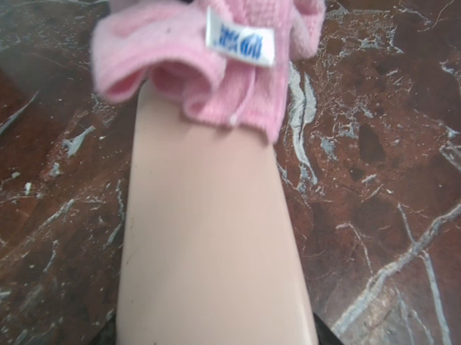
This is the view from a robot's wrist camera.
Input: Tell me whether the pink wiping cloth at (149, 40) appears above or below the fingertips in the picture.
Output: above
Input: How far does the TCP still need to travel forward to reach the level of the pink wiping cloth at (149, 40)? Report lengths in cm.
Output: roughly 4cm
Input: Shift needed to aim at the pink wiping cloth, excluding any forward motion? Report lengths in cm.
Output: left 2cm / up 9cm
